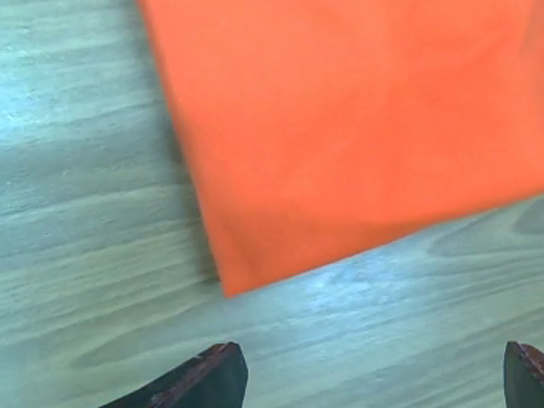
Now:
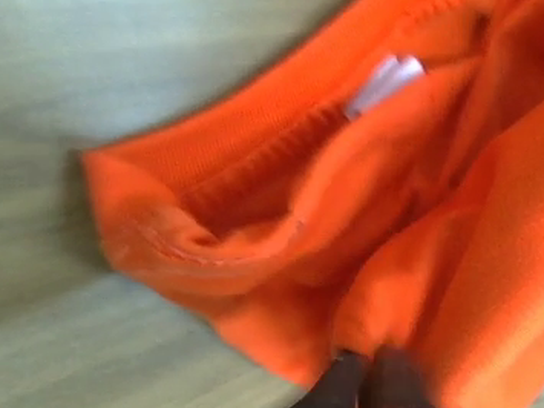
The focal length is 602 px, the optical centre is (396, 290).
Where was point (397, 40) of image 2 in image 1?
out of view
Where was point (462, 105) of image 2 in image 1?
out of view
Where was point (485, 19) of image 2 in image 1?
out of view
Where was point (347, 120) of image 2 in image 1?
out of view
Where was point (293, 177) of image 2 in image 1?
out of view
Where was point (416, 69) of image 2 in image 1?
out of view
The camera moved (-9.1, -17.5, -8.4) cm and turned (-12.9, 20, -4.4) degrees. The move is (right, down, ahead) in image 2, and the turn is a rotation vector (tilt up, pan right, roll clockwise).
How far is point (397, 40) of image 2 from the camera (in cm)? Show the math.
In image 1: out of view, so can't triangulate
Estimated depth ≈ 18.3 cm
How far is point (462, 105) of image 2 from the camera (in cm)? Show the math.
In image 1: out of view, so can't triangulate
Estimated depth ≈ 20.4 cm
